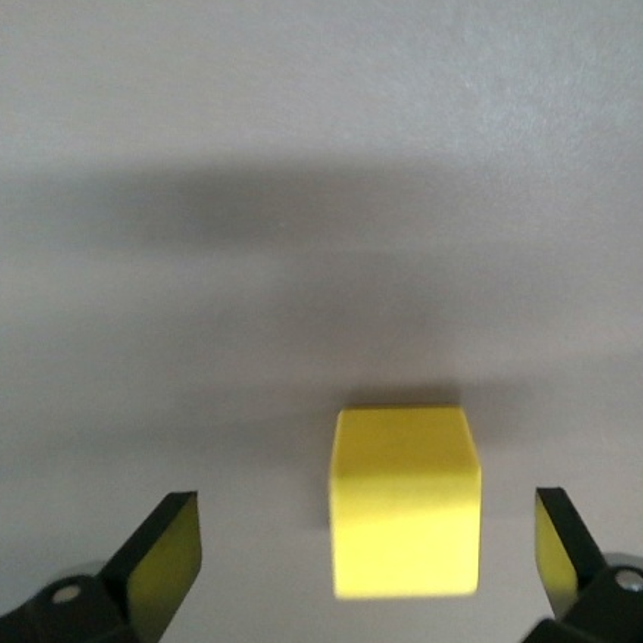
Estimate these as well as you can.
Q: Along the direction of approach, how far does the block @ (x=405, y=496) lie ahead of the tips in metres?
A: 0.017 meters
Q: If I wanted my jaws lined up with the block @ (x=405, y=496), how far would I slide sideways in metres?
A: 0.011 meters right
